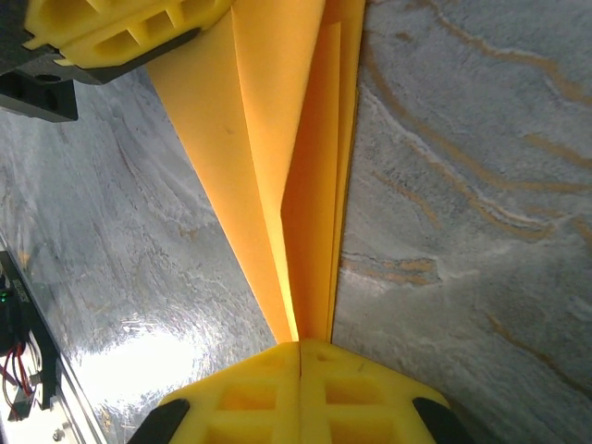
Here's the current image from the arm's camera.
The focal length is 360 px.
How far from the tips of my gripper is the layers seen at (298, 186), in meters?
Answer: About 0.044 m.
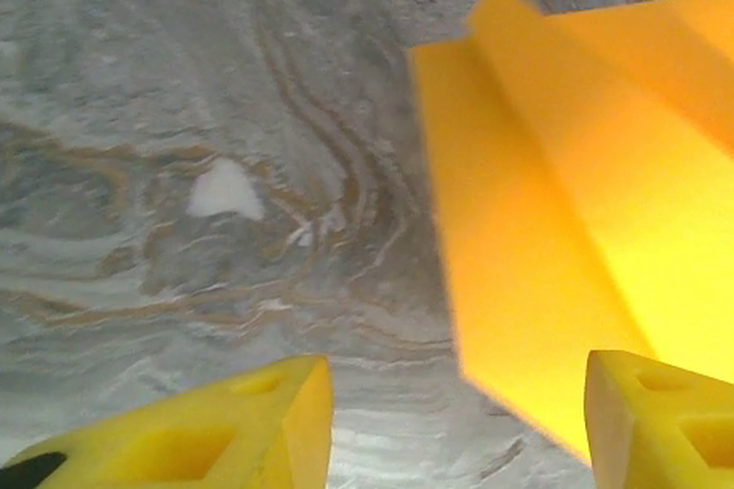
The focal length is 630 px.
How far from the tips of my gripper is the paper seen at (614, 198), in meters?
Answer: About 0.089 m.
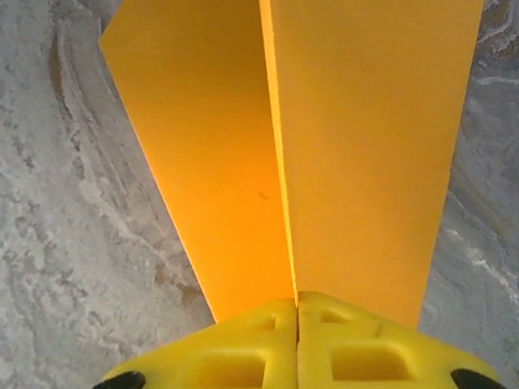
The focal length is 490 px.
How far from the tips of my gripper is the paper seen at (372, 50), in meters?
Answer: About 0.079 m.
